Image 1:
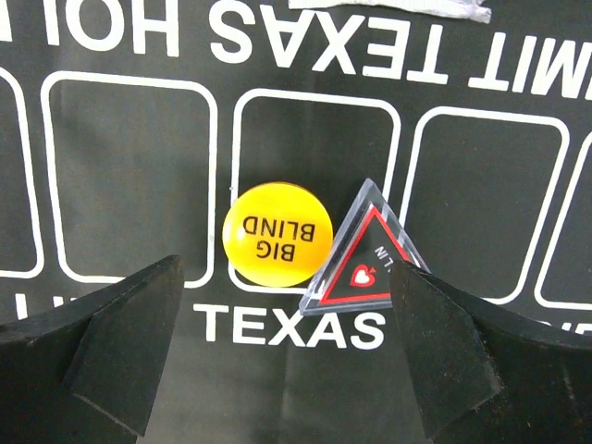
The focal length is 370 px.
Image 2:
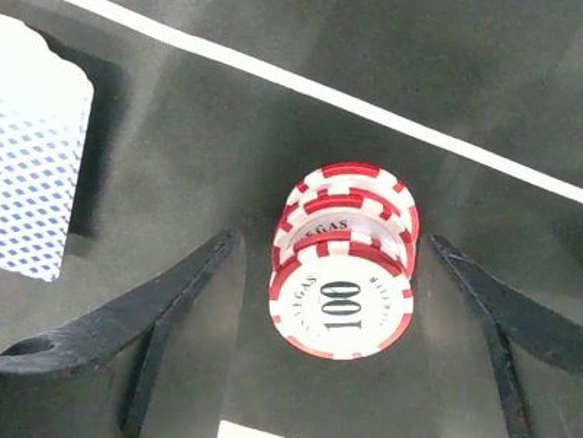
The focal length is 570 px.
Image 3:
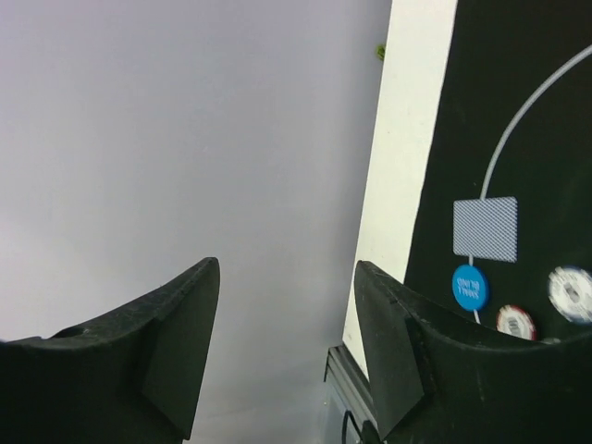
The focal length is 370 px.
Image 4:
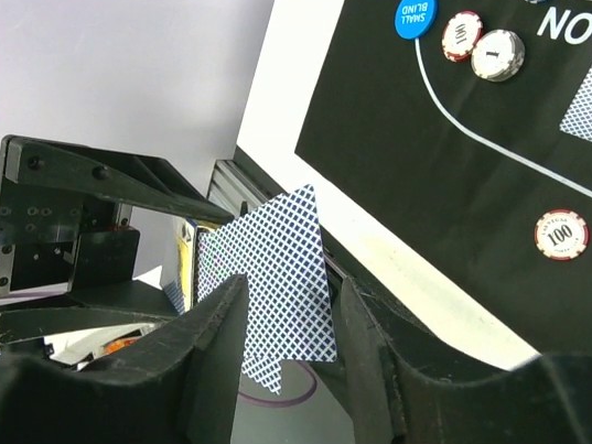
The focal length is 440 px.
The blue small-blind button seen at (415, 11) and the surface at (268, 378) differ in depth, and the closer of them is the surface at (268, 378).
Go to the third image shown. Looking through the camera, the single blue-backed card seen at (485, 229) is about 0.390 m away.
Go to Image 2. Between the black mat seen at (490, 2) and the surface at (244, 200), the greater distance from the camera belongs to the surface at (244, 200).
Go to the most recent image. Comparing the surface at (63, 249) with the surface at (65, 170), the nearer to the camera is the surface at (65, 170).
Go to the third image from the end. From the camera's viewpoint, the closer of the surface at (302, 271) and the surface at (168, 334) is the surface at (168, 334).
